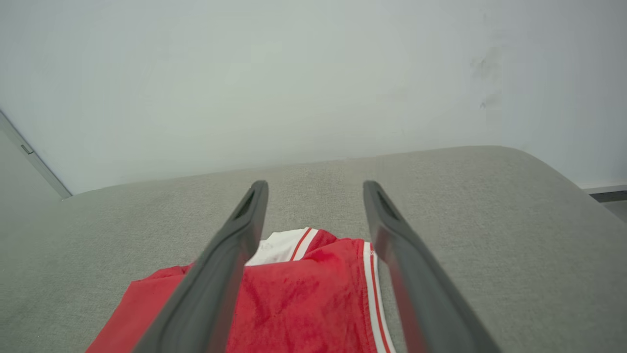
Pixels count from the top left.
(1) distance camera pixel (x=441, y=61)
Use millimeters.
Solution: 535 millimeters from the camera.
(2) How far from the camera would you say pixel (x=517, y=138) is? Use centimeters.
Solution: Roughly 61.4 centimeters.
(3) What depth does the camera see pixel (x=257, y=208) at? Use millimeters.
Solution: 89 millimeters from the camera.
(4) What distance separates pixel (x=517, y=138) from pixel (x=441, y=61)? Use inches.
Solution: Around 12.1 inches.
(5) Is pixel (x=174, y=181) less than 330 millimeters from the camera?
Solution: no
